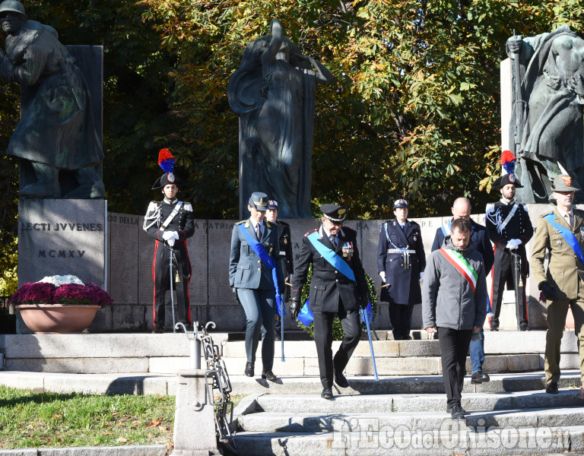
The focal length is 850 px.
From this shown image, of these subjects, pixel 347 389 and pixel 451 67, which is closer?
pixel 347 389

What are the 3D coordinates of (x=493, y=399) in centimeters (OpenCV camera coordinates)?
(189, 161, 801)

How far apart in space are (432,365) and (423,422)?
2087 mm

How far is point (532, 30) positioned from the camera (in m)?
19.4

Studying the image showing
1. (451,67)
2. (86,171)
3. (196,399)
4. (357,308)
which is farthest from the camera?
(451,67)

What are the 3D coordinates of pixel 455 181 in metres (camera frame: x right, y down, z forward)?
(3.70, -1.06, 19.27)

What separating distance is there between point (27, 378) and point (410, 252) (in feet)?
16.7

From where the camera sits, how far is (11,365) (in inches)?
402

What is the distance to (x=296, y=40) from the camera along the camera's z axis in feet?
60.6

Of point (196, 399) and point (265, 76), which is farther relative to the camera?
point (265, 76)

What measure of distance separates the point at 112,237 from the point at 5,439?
670 cm

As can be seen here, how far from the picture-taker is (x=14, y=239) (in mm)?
20922

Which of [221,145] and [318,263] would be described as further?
[221,145]

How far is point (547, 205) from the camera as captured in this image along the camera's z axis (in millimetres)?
13336

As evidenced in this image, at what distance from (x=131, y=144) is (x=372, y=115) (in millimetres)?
5371

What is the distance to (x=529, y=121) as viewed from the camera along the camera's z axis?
45.5 ft

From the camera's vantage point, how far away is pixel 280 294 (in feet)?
30.8

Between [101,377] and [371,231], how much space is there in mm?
6427

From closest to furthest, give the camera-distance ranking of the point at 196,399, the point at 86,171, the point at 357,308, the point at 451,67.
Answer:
the point at 196,399 < the point at 357,308 < the point at 86,171 < the point at 451,67

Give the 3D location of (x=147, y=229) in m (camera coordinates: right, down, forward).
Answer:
(-1.92, 0.03, 11.35)

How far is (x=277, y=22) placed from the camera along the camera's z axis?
14.0m

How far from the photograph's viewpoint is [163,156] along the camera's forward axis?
11750mm

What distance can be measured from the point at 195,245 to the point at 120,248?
1.32 metres
